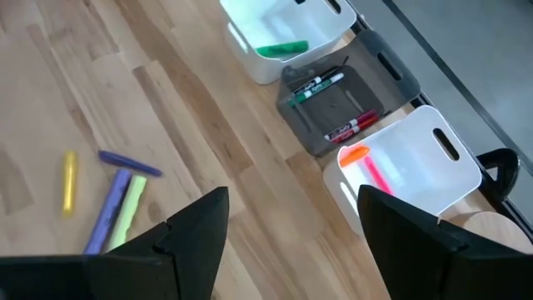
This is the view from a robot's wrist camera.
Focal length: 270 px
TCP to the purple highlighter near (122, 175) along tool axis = 22.8 centimeters.
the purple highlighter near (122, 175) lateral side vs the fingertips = Left.
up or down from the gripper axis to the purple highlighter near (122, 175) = Down.
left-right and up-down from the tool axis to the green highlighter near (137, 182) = 18.9 centimeters left and 11.1 centimeters down.
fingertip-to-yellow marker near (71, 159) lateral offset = 27.9 centimeters left.
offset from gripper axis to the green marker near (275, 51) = 0.5 centimeters left and 5.1 centimeters up.
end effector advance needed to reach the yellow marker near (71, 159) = 23.4 centimeters.
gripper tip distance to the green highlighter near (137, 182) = 31.3 centimeters.
